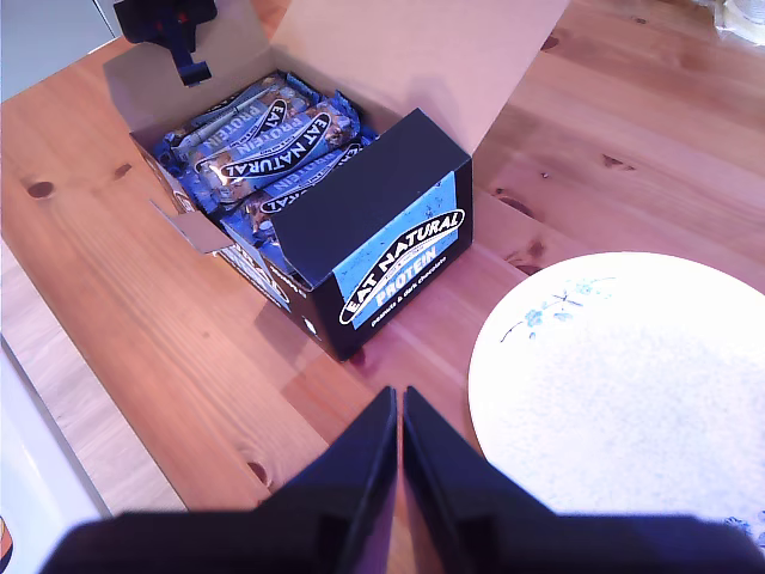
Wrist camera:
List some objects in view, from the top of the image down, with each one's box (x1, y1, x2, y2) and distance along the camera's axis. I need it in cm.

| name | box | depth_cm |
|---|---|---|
| black cardboard box | [105, 0, 568, 360] | 37.7 |
| blue protein bar | [197, 92, 360, 203] | 39.6 |
| blue protein bar | [178, 170, 219, 214] | 40.1 |
| white plate | [469, 252, 765, 545] | 33.3 |

